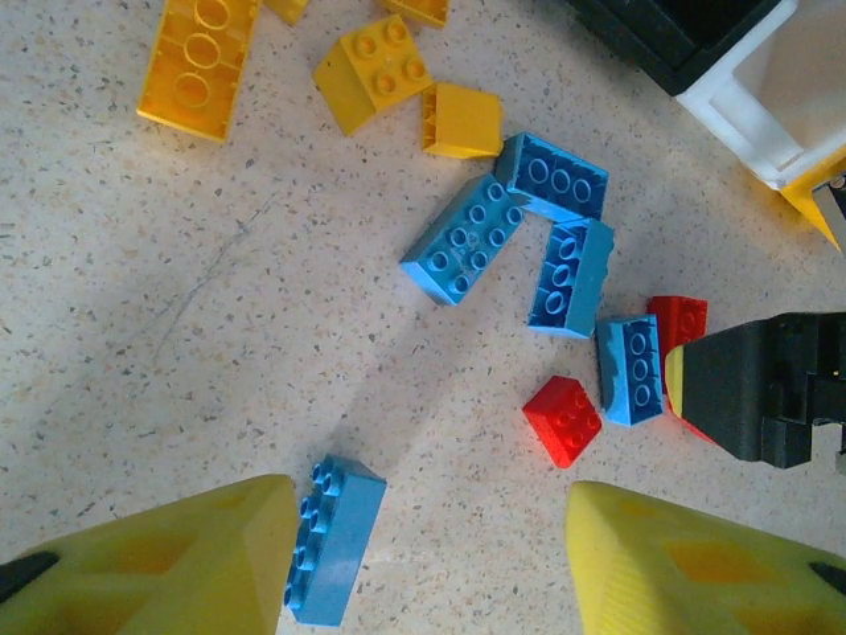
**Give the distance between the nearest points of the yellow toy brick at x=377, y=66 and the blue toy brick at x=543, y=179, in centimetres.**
approximately 6 cm

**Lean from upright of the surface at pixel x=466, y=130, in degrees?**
approximately 89 degrees

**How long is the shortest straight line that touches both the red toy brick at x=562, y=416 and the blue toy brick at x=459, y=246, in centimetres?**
approximately 8 cm

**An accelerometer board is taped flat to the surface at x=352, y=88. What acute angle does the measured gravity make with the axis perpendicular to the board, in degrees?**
approximately 88 degrees

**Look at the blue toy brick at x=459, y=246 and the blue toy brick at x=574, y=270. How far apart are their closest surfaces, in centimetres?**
approximately 4 cm

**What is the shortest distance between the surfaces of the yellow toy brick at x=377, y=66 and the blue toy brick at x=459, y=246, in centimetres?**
approximately 5 cm

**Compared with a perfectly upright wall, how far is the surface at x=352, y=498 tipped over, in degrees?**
approximately 87 degrees

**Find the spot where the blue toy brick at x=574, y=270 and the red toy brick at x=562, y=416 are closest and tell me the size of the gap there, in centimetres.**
approximately 3 cm

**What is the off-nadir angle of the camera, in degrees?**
approximately 28 degrees

